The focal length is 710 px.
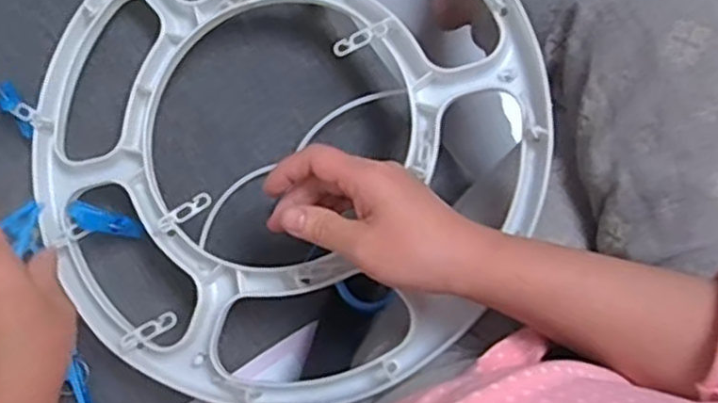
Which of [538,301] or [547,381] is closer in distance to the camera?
[547,381]

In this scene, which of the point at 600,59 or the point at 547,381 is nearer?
the point at 547,381

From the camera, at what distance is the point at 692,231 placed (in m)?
0.423

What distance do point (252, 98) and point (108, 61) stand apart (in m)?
0.119

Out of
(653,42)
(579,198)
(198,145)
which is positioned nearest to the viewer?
(653,42)

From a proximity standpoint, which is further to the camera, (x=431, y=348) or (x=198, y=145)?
(x=198, y=145)

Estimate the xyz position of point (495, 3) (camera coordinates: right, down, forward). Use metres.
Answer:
(0.093, -0.135, 0.478)

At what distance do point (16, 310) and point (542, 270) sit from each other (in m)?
0.284

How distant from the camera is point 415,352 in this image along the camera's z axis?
18.16 inches

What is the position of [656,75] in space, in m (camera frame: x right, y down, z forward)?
(0.184, -0.078, 0.437)

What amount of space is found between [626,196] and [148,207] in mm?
325

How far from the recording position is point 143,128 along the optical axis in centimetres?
52.2

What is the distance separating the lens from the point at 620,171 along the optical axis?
448mm

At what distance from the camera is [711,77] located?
1.385 ft

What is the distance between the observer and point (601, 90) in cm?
46.3

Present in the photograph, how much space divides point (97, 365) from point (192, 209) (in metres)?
0.150

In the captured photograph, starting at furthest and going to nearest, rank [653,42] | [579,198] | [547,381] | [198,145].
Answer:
[198,145] → [579,198] → [653,42] → [547,381]

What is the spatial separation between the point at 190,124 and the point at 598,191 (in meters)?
0.307

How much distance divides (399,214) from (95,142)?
0.283m

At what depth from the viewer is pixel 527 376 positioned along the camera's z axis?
332mm

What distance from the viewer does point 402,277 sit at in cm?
39.2

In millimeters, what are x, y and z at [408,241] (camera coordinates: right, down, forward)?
(27, 22, 389)

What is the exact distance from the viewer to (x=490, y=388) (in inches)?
12.62
